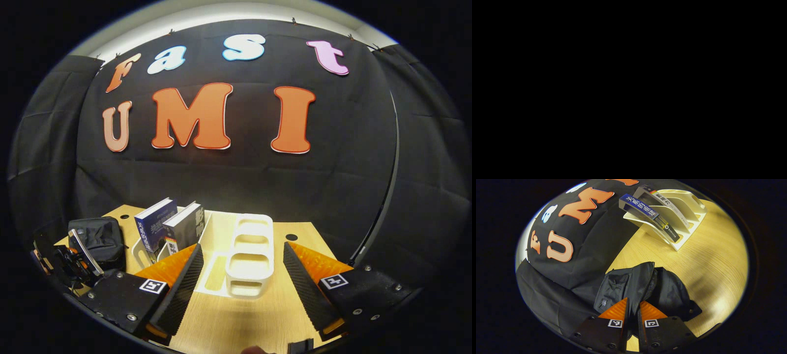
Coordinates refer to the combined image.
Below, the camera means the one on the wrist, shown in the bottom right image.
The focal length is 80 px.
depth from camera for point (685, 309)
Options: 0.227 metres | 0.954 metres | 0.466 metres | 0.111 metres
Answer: 0.111 metres
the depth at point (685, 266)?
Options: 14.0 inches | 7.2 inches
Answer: 7.2 inches
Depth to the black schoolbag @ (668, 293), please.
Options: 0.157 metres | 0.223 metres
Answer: 0.157 metres
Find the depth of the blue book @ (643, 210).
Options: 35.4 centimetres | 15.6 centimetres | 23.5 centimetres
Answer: 15.6 centimetres
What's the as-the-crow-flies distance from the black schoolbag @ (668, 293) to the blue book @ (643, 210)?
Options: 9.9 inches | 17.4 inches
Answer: 9.9 inches
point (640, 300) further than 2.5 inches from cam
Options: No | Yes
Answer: Yes
